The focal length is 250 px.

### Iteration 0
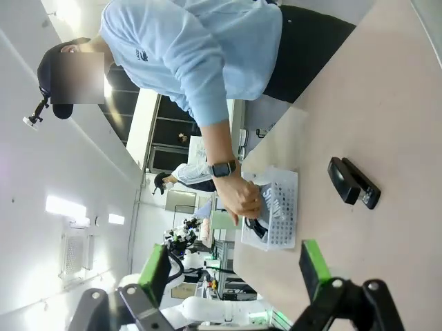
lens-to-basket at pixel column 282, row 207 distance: 0.6m.
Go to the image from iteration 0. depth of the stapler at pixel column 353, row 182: 0.3m.
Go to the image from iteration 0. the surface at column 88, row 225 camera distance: 3.2m.

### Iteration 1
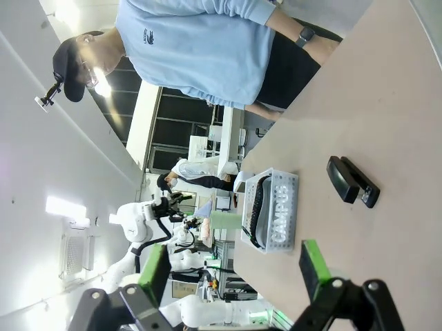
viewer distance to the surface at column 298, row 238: 0.6m.
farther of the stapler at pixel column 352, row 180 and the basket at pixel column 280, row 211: The basket.
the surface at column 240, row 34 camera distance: 0.6m.
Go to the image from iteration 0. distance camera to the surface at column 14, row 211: 1.6m.

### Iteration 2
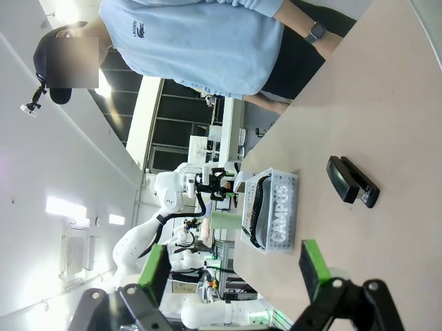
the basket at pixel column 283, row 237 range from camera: 0.6m.

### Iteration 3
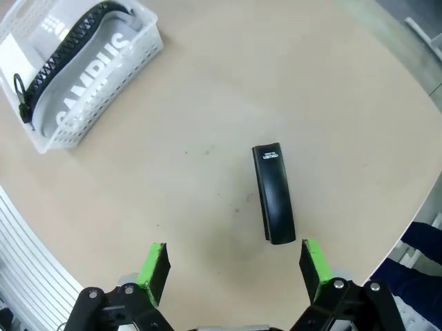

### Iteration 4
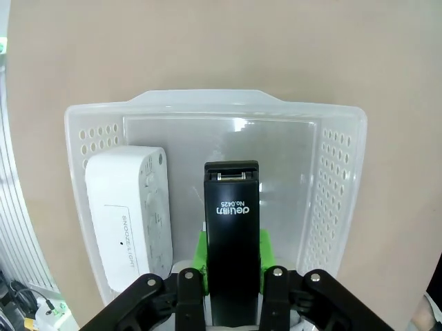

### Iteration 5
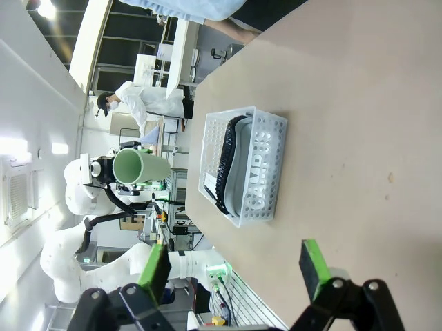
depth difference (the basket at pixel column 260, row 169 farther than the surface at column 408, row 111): 0.2m.
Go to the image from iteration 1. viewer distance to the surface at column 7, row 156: 1.5m.
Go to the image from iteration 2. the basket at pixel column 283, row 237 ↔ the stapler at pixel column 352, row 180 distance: 0.3m.
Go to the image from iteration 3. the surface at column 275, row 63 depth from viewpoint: 0.3m.
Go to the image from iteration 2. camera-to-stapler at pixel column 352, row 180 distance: 0.3m.
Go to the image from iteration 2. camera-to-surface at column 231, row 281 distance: 2.4m.
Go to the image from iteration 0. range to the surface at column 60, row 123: 2.3m.
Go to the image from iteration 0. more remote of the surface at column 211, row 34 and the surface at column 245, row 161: The surface at column 245, row 161.
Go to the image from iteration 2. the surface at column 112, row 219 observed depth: 4.1m.
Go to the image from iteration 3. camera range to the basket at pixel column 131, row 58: 0.3m.
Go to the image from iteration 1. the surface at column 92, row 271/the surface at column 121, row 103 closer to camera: The surface at column 92, row 271.
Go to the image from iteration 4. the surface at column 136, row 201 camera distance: 0.2m.
